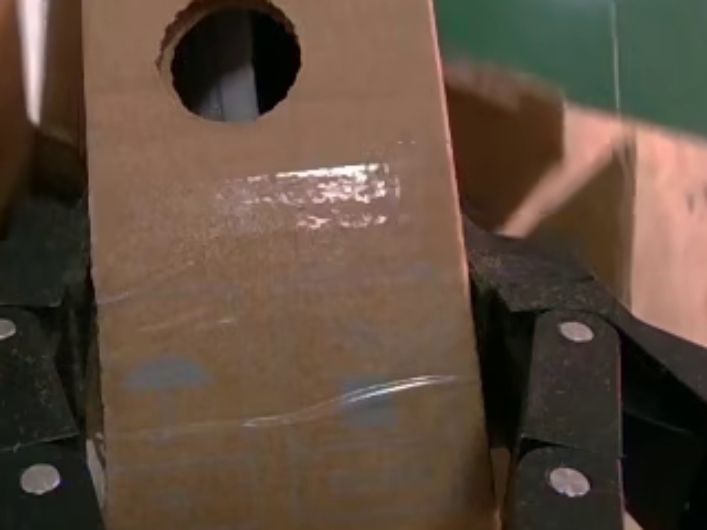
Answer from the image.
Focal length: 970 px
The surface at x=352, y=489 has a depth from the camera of 12.7 centimetres.
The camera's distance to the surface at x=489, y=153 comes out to 50.1 centimetres.
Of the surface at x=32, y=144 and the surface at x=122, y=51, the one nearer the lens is the surface at x=122, y=51.
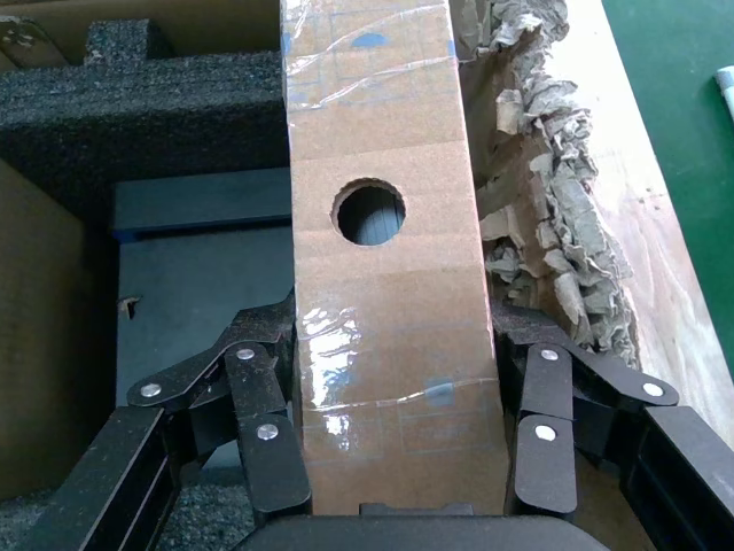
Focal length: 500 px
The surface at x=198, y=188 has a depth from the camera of 38.4 centimetres.
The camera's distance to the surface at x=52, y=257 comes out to 38.4 centimetres.
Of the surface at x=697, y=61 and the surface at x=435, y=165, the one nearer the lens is the surface at x=435, y=165.
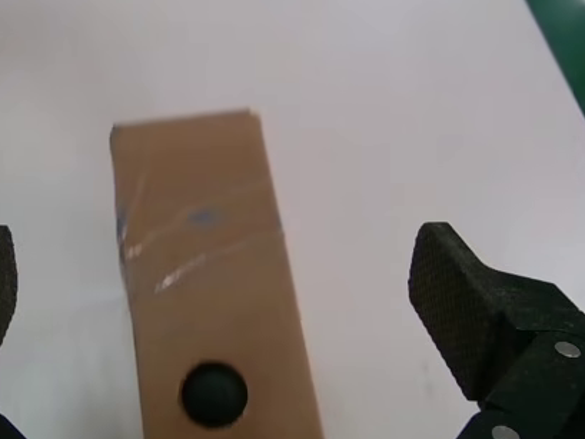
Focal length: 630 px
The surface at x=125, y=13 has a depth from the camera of 47.4 centimetres.
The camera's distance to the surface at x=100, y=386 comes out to 38.5 centimetres.
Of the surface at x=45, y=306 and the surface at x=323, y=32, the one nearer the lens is the surface at x=45, y=306.
